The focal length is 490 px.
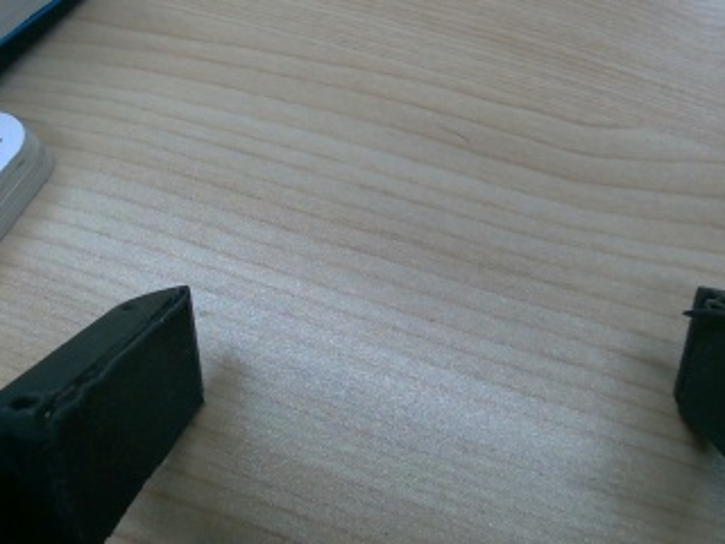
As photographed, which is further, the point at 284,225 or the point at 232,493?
the point at 284,225

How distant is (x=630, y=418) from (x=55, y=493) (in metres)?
0.092

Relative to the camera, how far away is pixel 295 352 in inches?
3.99

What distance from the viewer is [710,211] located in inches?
4.31

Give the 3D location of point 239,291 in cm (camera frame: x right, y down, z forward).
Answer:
(-2.6, 0.4, 10.8)

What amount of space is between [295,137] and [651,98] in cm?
9.4

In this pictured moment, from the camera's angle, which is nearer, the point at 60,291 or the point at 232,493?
the point at 232,493

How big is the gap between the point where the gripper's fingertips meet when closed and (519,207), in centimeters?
3.0

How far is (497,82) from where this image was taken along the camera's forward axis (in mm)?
131

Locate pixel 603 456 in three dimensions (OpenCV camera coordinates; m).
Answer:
(0.045, 0.034, 0.088)

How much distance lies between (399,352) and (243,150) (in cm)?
6.5

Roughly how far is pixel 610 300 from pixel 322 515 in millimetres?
72

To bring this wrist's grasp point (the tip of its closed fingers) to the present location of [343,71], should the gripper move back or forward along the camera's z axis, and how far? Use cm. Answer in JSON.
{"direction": "forward", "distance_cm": 2.4}

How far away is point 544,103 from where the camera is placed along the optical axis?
0.127m

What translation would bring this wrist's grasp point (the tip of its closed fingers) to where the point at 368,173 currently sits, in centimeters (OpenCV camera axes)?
(-1.4, -3.0, 0.8)

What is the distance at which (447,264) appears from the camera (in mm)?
108

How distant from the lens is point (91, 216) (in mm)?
119

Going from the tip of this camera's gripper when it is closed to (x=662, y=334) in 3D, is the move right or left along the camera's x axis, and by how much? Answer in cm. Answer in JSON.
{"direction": "right", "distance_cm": 4.6}

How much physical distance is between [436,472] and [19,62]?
0.156 metres

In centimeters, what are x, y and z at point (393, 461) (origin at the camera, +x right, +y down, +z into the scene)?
(0.6, 3.5, 9.1)

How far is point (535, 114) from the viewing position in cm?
12.5

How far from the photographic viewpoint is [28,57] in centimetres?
14.5

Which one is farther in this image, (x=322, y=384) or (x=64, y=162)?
(x=64, y=162)

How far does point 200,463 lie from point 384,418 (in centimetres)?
3.5

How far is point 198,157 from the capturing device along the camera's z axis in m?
0.125
